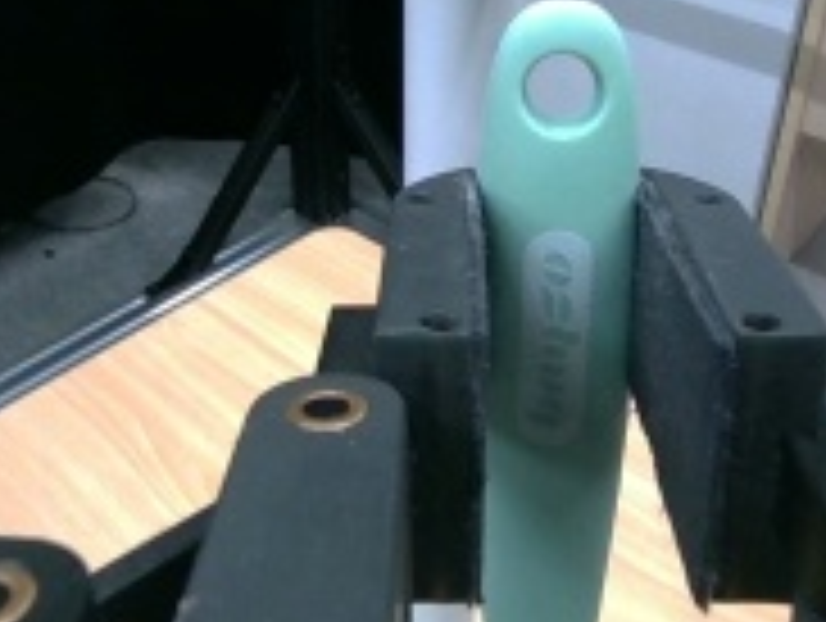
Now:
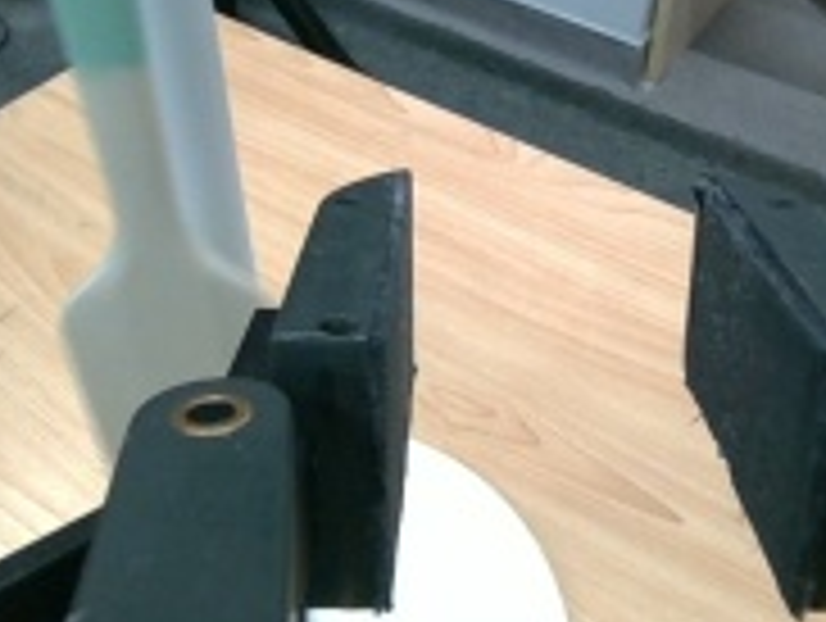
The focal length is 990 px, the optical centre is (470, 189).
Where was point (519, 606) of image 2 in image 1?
out of view
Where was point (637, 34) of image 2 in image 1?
hidden
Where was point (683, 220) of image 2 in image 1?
hidden
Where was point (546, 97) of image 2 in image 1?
hidden
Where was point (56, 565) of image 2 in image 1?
on the gripper
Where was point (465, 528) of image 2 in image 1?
out of view
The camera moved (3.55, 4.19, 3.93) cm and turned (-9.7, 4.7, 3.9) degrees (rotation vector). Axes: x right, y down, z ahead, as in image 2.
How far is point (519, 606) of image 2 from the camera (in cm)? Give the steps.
Same point in image 1: out of view, so can't triangulate
Estimated depth ≈ 38.8 cm
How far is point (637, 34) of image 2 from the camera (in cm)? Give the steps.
Same point in image 1: hidden, so can't triangulate
Estimated depth ≈ 161.6 cm
